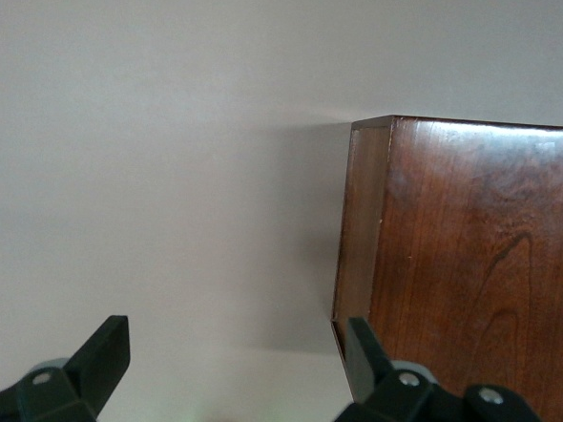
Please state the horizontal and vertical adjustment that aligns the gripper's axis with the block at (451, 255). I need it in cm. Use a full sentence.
The in-plane displacement from the gripper axis to the block at (451, 255) amounts to 21.9 cm right and 2.3 cm down.

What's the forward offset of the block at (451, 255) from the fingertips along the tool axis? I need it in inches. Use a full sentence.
For the fingertips to be even with the block at (451, 255), the arm must advance 9.4 in.

